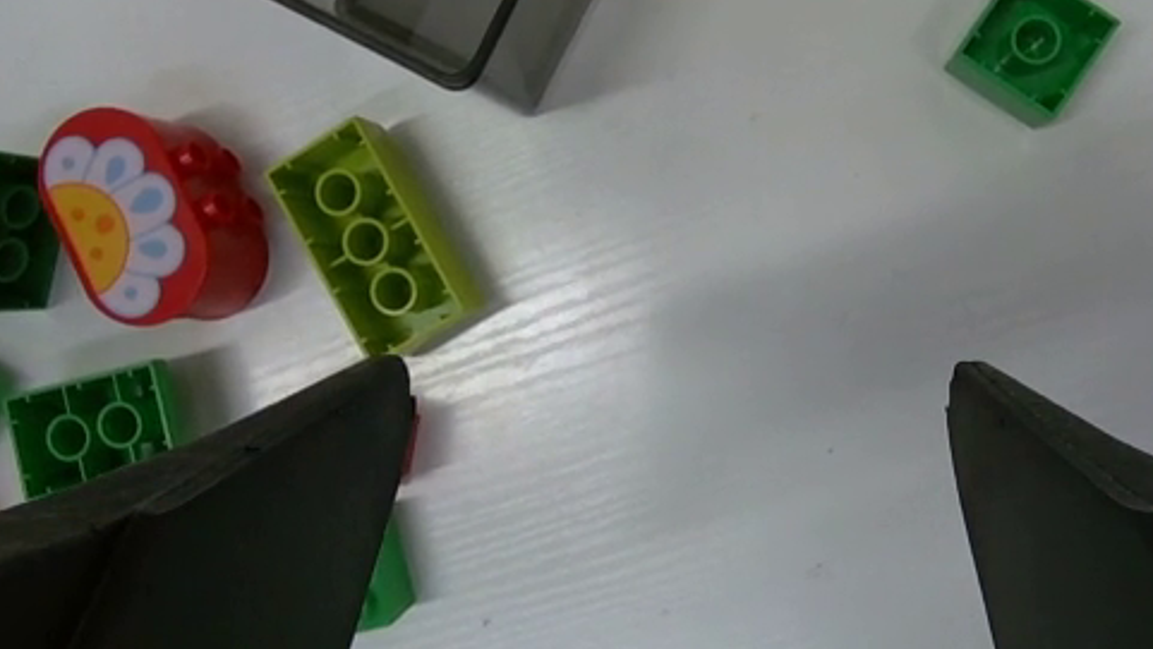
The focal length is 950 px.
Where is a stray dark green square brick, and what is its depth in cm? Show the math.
Position in the image: (1029, 53)
Edges: (984, 14), (1082, 79)
Apparent size = sqrt((1082 - 984)^2 + (79 - 14)^2) = 118 px
Real size: about 3.2 cm
Depth = focal length * real size / apparent size = 950 * 3.2 / 118 = 25.8 cm
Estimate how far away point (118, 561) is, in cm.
7.8
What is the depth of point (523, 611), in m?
0.279
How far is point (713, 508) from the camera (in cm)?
27.5
